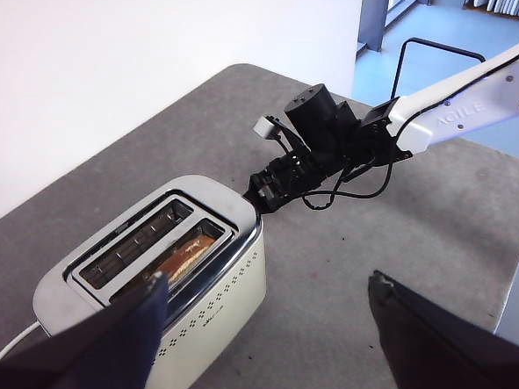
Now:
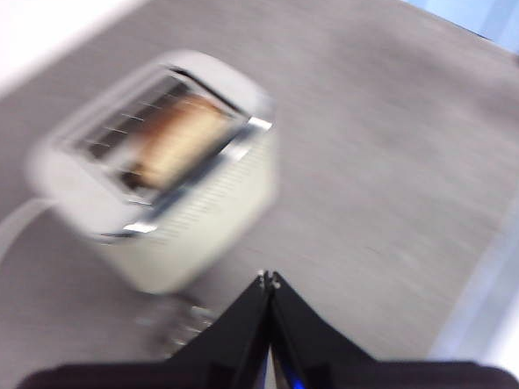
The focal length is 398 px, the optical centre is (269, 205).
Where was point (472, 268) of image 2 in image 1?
hidden
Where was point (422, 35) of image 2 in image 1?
hidden
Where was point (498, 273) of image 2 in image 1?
hidden
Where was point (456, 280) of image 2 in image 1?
hidden
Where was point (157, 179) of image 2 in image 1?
hidden
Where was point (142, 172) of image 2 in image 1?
hidden
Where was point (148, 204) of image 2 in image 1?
hidden
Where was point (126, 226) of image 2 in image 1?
hidden
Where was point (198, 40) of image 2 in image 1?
[199, 160]
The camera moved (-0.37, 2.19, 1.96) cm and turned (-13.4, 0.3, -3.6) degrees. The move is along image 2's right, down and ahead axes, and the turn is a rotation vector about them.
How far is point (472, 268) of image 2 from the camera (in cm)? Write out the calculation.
Same point in image 1: hidden, so can't triangulate
Depth ≈ 54.4 cm
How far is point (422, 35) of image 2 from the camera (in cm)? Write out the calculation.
Same point in image 1: hidden, so can't triangulate
Depth ≈ 78.4 cm
